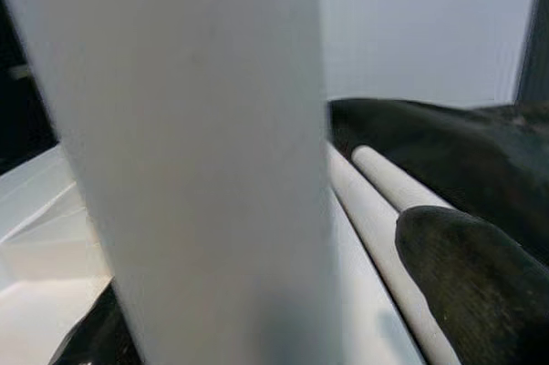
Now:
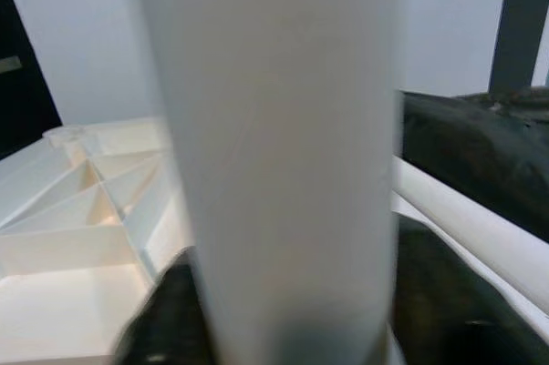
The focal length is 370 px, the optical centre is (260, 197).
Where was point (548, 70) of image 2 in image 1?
out of view
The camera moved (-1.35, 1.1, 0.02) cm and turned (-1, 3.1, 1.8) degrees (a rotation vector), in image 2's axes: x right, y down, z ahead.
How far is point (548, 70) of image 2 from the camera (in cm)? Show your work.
In image 1: out of view, so can't triangulate
Estimated depth ≈ 53.8 cm
